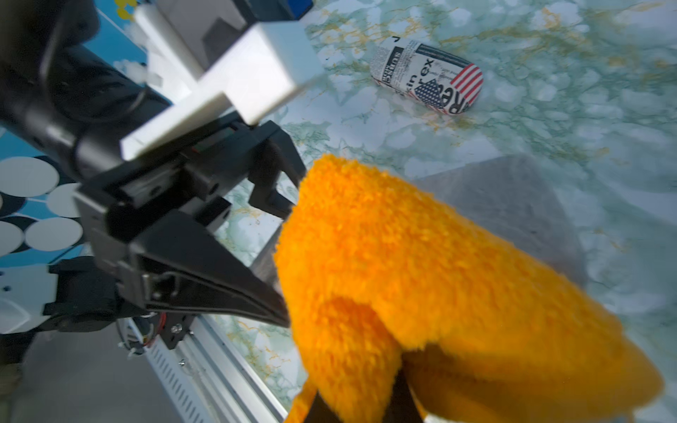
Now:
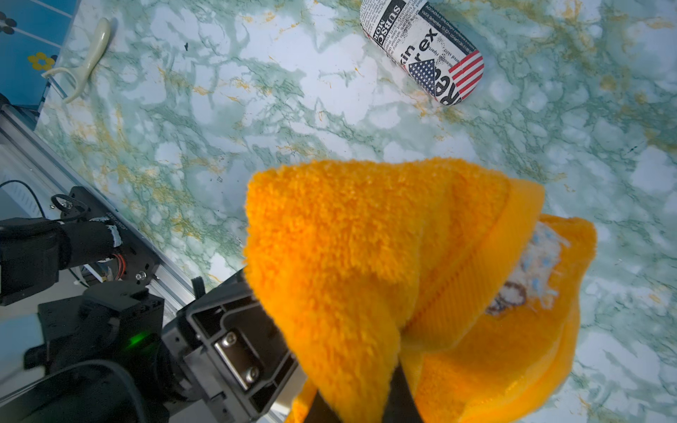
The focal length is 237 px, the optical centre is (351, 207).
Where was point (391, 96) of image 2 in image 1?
[404, 122]
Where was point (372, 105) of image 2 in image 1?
[388, 132]
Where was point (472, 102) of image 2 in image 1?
[481, 108]
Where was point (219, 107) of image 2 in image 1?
hidden
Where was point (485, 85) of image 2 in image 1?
[489, 92]
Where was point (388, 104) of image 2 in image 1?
[402, 128]
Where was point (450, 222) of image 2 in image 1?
moved
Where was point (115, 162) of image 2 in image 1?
hidden
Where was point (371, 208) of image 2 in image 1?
moved
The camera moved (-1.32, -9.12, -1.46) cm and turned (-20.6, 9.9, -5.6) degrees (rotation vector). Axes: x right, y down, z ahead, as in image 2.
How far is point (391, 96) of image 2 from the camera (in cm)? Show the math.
In image 1: (404, 122)
Lens distortion: small, but non-square pixels can throw off triangulation
Estimated depth ≈ 30.3 cm
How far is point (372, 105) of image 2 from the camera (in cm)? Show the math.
In image 1: (388, 132)
Lens distortion: small
With the camera's turn undone = (388, 132) rotated by (20.6, -9.9, 5.6) degrees = (363, 26)
Shift in y = 26 - 105 = -79 px
Pixels from centre = 26 - 207 = -181 px
Depth = (focal length · move down - pixels from centre · move ahead) / shift = (237 · (-9.12) - (-181) · (-1.46)) / (-79) = (-2161.44 - 264.26) / (-79) = -2425.7 / (-79) = 30.7 cm
